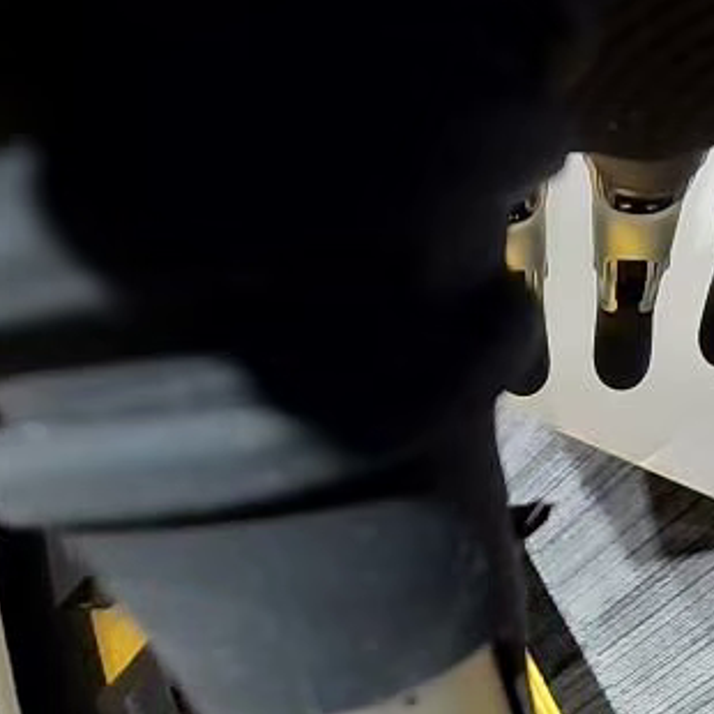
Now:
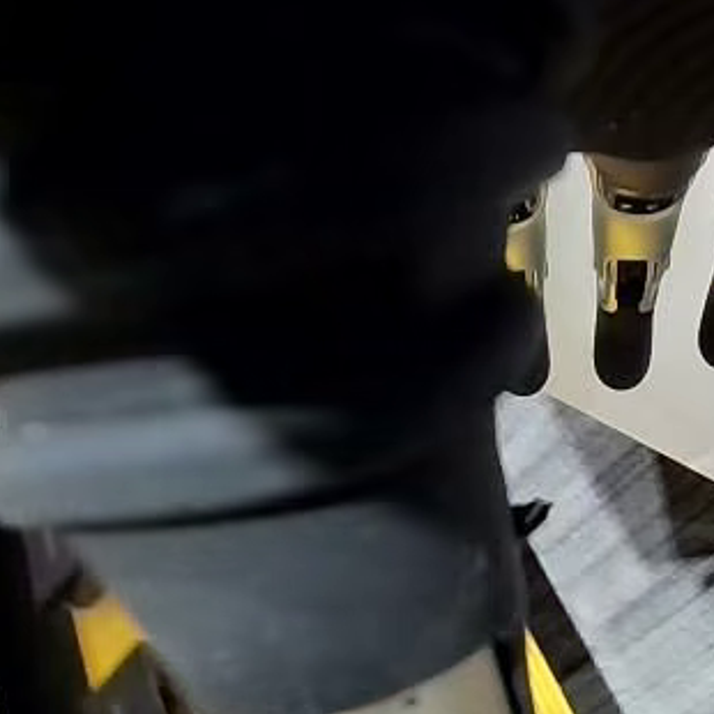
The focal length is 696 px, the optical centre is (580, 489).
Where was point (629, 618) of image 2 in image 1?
[618, 615]
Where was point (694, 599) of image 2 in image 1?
[678, 596]
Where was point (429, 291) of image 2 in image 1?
on the gripper
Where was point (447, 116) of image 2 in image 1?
on the gripper
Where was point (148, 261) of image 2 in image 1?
on the gripper
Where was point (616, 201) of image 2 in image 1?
on the gripper
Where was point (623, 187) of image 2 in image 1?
on the gripper
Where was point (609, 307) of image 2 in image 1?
on the gripper
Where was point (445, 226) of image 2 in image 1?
on the gripper
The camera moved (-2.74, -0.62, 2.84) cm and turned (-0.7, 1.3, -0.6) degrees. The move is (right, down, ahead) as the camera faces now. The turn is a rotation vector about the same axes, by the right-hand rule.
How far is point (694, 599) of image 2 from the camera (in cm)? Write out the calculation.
Match in image 1: (678, 596)
Lens distortion: small
With the camera's turn undone = (678, 596) rotated by (0.7, -1.3, 0.6) degrees = (661, 588)
Disparity in x = 661 − 694 = -33 px
Pixels from centre = 661 − 580 = 81 px
Depth = (focal length × move right − pixels from centre × move ahead) / disparity = (696 × (-2.74) − 81 × 2.84) / (-33) = (-1907.04 − 230.04) / (-33) = -2137.08 / (-33) = 64.8 cm
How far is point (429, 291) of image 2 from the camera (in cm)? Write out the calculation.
Match in image 1: it moves with the camera, so can't triangulate
Estimated depth ≈ 5.7 cm
